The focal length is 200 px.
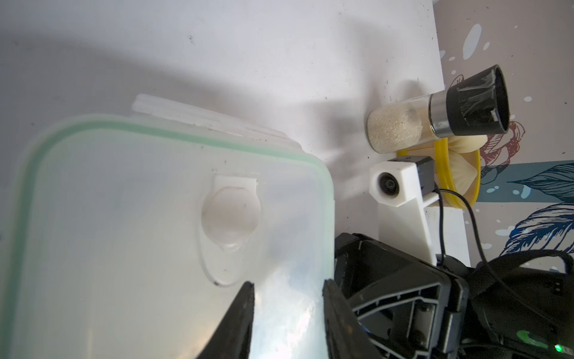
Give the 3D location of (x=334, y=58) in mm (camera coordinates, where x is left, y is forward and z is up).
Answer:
(-63, 253, 139)

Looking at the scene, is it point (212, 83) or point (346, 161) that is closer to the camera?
point (212, 83)

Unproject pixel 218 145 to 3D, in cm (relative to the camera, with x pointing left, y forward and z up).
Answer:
(3.0, 9.2, 1.3)

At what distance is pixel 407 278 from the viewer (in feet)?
0.449

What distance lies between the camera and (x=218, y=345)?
0.061 metres

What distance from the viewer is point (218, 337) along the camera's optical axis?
0.064m

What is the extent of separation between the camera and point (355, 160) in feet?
0.869

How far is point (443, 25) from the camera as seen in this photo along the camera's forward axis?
509mm

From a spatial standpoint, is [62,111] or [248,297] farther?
[62,111]

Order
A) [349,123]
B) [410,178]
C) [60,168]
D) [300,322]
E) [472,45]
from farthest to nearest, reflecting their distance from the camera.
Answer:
[472,45]
[349,123]
[410,178]
[300,322]
[60,168]

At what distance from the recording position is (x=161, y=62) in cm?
14.5

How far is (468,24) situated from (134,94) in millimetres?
696

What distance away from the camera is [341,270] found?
176mm

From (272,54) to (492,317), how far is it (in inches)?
10.59

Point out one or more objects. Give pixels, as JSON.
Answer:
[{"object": "lid", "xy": [123, 233]}]

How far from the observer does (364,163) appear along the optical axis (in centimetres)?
27.6

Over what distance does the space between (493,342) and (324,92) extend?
25.0 centimetres
